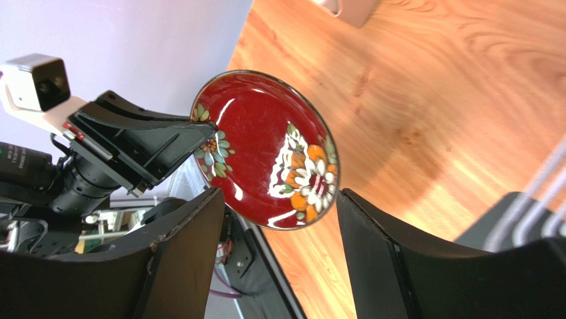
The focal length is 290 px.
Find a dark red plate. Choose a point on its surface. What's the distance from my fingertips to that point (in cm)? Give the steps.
Where the fingertips would meet: at (278, 191), depth ~ 14.9 cm
Dark red plate: at (268, 158), depth ~ 26.5 cm
Ahead = object depth - fingertip depth = 26.5 - 14.9 = 11.6 cm
Right of the fingertips ~ -1.0 cm
Down from the fingertips ~ -1.7 cm
Straight-line distance = sqrt(ahead**2 + right**2 + down**2) = sqrt(11.6**2 + (-1.0)**2 + (-1.7)**2) = 11.8 cm
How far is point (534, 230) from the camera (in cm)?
21.3
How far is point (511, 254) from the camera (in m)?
0.039
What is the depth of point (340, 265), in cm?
35.4
